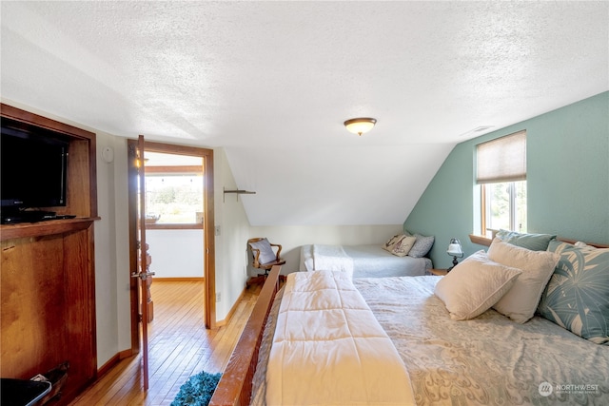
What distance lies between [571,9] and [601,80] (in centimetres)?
98

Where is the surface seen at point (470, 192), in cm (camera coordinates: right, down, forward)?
(194, -12, 289)

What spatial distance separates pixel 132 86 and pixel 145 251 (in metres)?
1.28

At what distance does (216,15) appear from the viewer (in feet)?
2.90

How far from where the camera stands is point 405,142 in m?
2.98

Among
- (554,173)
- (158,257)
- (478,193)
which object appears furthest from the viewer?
(158,257)

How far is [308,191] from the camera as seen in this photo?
13.1 ft

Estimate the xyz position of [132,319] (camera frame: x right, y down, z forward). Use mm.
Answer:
(-1746, 1190, 2518)

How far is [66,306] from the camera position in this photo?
1961mm

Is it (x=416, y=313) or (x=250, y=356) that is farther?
(x=416, y=313)

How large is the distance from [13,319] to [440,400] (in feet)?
8.25

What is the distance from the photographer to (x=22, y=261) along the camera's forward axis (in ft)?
5.46

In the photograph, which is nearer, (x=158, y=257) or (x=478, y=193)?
(x=478, y=193)

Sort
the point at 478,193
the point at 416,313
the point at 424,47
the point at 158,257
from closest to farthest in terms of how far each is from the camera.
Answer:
the point at 424,47 < the point at 416,313 < the point at 478,193 < the point at 158,257

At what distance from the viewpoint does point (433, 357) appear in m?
1.16

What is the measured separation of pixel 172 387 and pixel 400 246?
3.38 metres

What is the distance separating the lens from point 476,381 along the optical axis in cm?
105

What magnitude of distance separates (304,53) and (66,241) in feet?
7.53

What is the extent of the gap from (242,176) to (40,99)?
2241 millimetres

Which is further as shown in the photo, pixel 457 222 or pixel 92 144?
pixel 457 222

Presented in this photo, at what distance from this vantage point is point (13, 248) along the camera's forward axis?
1607 mm

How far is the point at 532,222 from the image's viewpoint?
2.15 meters

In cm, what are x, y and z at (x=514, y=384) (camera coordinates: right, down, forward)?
(88, 76, 104)
